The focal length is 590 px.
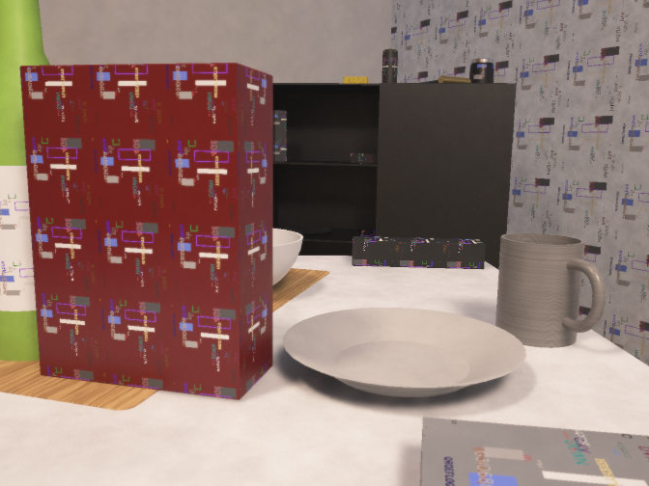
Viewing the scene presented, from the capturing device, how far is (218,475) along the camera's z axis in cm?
30.6

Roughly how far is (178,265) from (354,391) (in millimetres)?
150

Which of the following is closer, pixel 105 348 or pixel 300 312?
pixel 105 348

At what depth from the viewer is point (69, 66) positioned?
38.7 centimetres

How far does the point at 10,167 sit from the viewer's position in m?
0.436

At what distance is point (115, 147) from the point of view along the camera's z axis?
0.388 meters

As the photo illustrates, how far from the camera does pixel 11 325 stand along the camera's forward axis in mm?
456

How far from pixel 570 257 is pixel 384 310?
16.8 cm

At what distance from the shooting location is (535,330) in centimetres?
50.6

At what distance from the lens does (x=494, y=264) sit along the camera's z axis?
6.231 ft

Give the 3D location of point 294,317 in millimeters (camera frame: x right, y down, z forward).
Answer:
(-30, 75, 589)

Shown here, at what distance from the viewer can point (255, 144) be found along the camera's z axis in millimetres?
394

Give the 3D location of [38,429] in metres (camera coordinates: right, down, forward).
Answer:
(-0.170, 0.111, 0.355)

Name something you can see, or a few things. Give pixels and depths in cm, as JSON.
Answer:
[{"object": "plate", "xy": [404, 350], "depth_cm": 48.5}, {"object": "box", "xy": [418, 253], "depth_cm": 83.8}, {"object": "mug", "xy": [545, 289], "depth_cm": 49.9}]

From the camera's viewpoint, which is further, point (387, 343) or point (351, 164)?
point (351, 164)

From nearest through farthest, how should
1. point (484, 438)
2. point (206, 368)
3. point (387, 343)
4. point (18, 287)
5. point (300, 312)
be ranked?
point (484, 438) → point (206, 368) → point (18, 287) → point (387, 343) → point (300, 312)

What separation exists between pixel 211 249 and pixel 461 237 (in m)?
1.611

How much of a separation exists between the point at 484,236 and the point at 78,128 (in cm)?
164.7
